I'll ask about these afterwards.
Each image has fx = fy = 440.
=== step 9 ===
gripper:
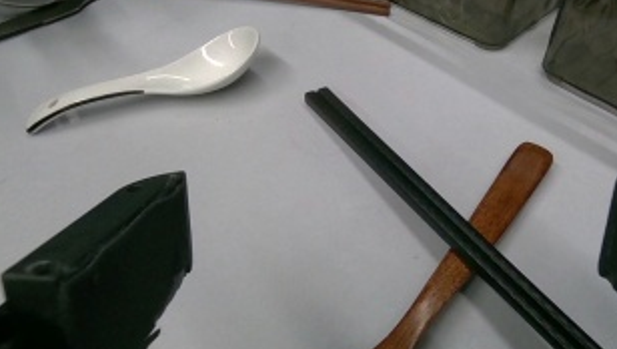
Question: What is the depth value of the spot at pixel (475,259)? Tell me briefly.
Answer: Somewhere near 0.15 m.

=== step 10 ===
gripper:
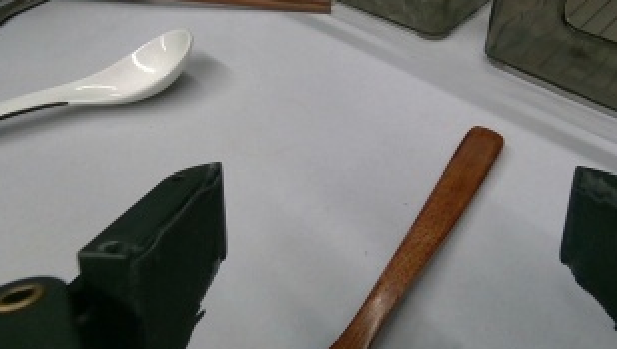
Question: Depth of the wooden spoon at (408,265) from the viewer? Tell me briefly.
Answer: Around 0.14 m.

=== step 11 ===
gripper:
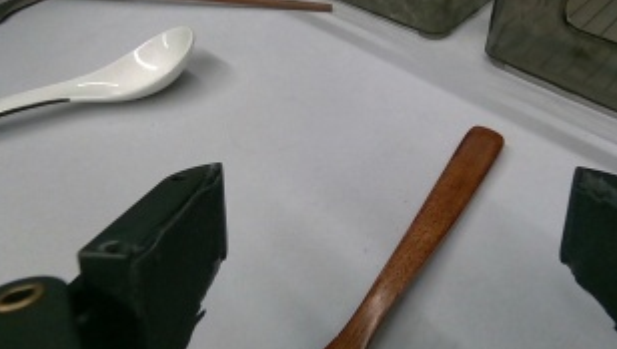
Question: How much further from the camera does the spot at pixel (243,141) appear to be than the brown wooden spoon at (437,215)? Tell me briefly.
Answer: About 0.05 m.

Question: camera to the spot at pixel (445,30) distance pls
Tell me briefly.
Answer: It's about 0.23 m away.

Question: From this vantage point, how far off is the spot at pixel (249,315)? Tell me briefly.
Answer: The depth is 0.15 m.

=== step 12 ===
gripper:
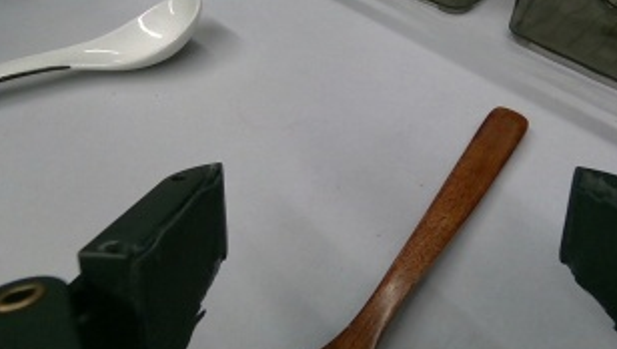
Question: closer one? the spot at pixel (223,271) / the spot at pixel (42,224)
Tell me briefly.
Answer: The spot at pixel (223,271).

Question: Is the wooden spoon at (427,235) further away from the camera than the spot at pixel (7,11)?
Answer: no

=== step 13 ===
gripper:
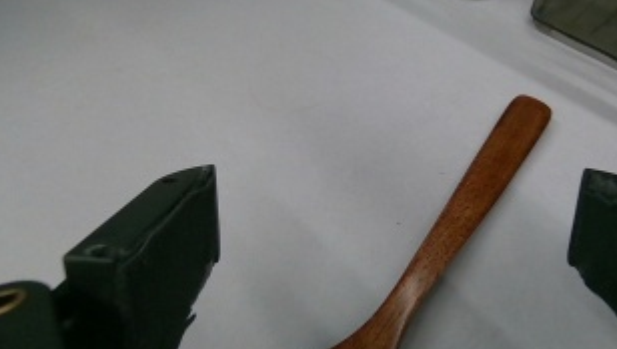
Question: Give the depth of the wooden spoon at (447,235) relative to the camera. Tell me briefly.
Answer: 0.13 m.

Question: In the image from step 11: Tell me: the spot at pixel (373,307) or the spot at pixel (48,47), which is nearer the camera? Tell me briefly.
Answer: the spot at pixel (373,307)

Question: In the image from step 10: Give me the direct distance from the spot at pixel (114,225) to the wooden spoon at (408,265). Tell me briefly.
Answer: 0.10 m or so.

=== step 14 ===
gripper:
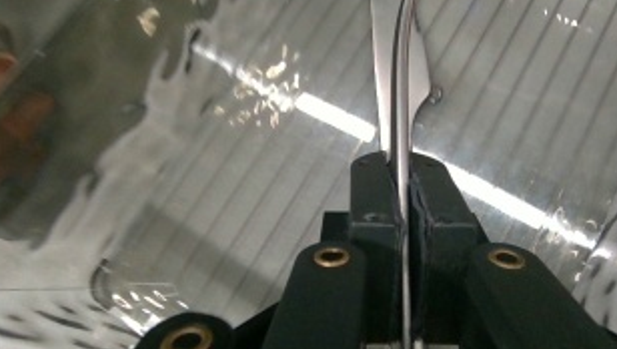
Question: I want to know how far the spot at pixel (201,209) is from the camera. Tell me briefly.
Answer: The depth is 0.17 m.

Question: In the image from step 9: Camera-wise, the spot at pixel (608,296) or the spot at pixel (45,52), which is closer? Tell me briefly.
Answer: The spot at pixel (608,296) is closest.

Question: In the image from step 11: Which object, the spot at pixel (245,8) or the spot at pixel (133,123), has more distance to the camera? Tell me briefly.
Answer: Looks like the spot at pixel (245,8).

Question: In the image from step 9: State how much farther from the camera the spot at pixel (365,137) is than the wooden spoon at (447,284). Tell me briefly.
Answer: I'd say 0.05 m.

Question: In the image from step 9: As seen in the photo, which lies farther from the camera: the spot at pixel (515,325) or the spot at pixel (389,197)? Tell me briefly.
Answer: Probably the spot at pixel (389,197).

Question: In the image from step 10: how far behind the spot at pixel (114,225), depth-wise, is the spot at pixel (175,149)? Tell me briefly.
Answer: Estimated 0.14 m.

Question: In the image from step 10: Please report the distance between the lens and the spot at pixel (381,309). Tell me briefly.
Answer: Somewhere near 0.13 m.

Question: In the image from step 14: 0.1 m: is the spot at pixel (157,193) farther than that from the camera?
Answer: yes

